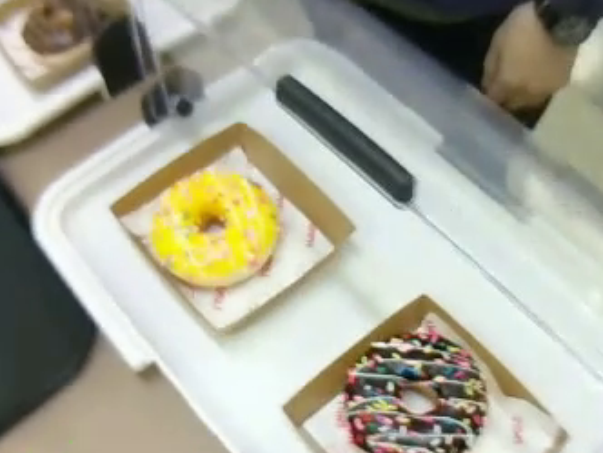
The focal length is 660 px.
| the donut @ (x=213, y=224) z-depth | 19.4 in |
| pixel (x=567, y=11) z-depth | 23.1 in |
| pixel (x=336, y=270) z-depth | 19.1 in |
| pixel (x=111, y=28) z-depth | 21.5 in |
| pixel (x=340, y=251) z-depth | 19.4 in |
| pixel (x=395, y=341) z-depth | 16.2 in |
